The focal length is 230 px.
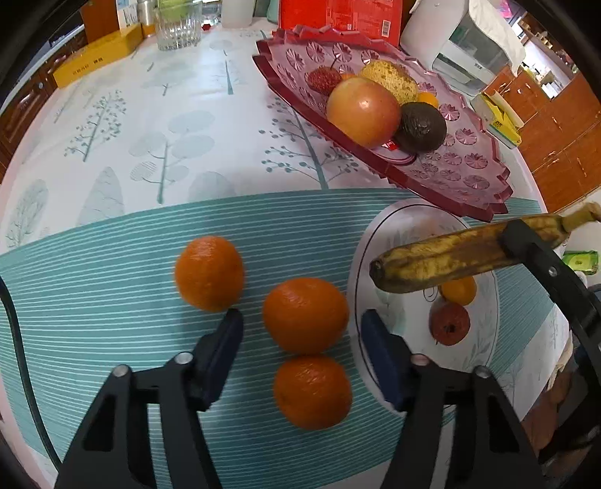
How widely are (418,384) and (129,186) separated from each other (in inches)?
8.62

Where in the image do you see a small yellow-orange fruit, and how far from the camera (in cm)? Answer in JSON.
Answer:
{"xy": [459, 290], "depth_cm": 15.2}

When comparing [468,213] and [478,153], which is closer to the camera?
[468,213]

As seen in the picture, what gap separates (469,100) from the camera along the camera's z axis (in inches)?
7.64

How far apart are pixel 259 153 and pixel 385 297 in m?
0.151

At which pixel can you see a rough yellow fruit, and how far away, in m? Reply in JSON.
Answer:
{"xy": [391, 79], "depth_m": 0.172}

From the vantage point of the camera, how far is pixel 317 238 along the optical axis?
16.4 cm

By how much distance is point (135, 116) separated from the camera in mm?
164

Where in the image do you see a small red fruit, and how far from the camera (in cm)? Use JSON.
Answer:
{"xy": [450, 324], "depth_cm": 14.1}

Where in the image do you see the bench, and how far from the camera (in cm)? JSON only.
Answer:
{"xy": [113, 271], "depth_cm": 12.5}

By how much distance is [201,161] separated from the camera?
6.40 inches

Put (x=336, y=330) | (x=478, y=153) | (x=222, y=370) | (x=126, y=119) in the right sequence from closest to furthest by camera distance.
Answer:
(x=222, y=370) < (x=336, y=330) < (x=126, y=119) < (x=478, y=153)

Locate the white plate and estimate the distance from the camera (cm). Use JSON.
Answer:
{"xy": [398, 233], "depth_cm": 18.1}

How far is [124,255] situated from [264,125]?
0.161 m

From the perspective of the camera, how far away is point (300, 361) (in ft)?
0.357

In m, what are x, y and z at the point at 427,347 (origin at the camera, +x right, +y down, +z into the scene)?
(0.105, 0.075, 0.157)

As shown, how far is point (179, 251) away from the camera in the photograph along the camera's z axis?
0.140 m

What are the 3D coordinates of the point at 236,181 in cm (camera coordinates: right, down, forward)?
(-4.7, -5.5, 16.4)

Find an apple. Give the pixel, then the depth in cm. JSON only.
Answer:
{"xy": [363, 111], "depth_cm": 14.4}

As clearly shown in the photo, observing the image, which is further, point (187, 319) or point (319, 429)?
point (187, 319)

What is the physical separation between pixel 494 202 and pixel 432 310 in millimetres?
104

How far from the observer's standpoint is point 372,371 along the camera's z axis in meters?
0.143

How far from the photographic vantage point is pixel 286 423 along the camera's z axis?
12.2cm
